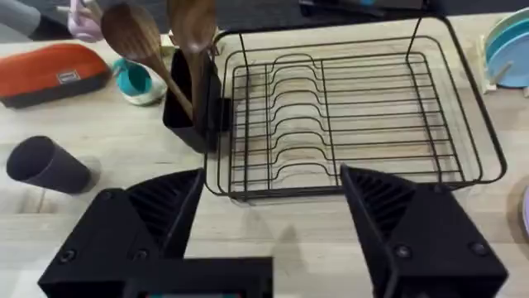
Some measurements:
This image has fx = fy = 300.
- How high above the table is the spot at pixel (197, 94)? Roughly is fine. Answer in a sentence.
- Its height is 12 cm.
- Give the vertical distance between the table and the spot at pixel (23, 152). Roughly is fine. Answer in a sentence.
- It's 9 cm up.
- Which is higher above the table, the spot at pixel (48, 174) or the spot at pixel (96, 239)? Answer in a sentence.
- It's the spot at pixel (96, 239).
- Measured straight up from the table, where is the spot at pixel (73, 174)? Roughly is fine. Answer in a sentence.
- It's 5 cm up.
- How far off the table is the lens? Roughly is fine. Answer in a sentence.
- The camera is at 48 cm.
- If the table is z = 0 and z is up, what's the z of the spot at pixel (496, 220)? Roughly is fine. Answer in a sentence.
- Its height is 0 cm.
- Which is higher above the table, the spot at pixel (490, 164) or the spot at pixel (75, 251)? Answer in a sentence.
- It's the spot at pixel (75, 251).
